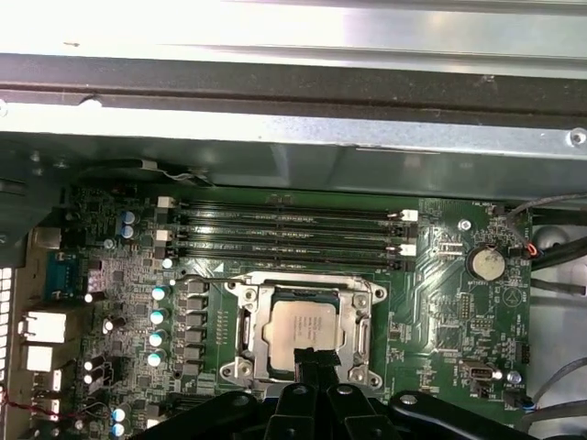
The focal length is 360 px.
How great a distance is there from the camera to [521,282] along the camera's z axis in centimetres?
23.0

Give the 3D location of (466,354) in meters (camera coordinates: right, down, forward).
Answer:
(0.110, 0.083, 0.229)

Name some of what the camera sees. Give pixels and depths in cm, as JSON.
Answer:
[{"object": "green motherboard", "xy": [459, 313], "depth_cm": 23.0}]

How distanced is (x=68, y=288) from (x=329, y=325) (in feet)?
0.555

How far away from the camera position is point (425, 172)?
6.53 inches

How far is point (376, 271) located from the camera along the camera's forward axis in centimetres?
23.1

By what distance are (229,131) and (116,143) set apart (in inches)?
3.70

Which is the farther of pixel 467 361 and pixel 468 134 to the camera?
pixel 467 361

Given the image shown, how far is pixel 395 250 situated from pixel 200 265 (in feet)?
0.407

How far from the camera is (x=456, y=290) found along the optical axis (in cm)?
23.0

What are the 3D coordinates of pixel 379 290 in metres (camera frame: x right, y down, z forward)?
(0.055, 0.042, 0.230)

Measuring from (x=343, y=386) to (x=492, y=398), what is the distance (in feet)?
0.540

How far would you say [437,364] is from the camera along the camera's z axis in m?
0.229

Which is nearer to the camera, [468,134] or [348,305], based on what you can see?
[468,134]

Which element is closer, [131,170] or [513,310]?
[131,170]

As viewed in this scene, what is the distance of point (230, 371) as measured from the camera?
0.756 ft

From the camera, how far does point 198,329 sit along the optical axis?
0.755ft

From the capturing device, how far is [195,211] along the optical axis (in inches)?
9.17
